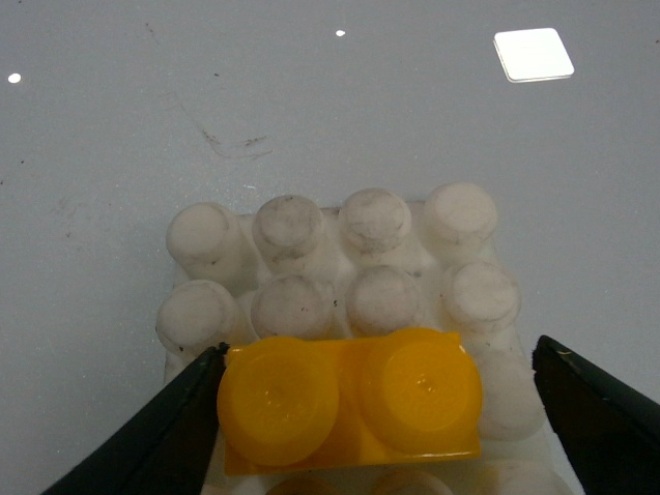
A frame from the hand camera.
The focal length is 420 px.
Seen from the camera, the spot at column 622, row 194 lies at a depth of 19 centimetres.
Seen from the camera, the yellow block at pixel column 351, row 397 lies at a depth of 9 centimetres.
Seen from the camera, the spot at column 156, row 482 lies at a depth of 7 centimetres.
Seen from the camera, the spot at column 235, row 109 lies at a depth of 22 centimetres.
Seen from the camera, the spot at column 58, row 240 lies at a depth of 19 centimetres.
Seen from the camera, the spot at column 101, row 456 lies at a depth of 7 centimetres.
